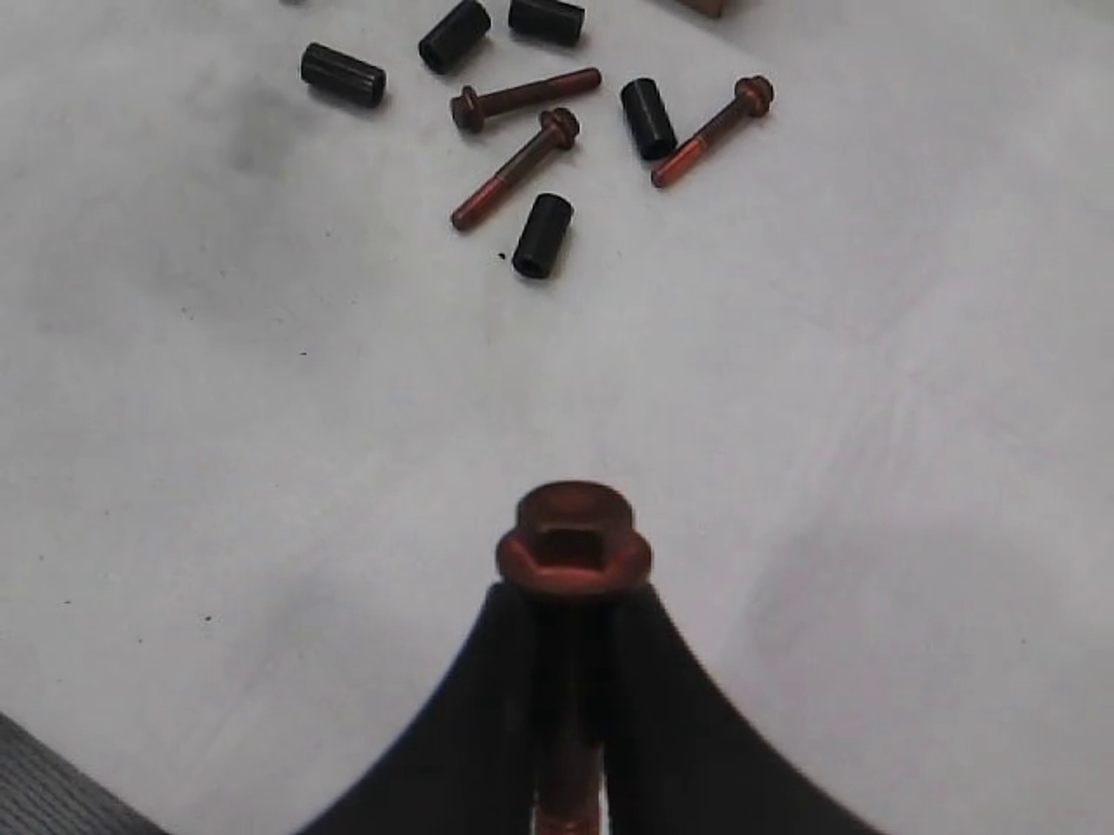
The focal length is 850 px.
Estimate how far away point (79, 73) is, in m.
0.397
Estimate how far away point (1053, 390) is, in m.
0.396
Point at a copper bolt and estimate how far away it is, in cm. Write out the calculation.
Location: (752, 100)
Edge pixels: (666, 186), (768, 81)
Apparent span = √((768 - 666)² + (186 - 81)²) = 146 px
Actual span ≈ 7.2 cm
Distance = focal length × actual span / apparent span = 850 × 7.2 / 146 = 41.9 cm
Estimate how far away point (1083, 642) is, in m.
0.355
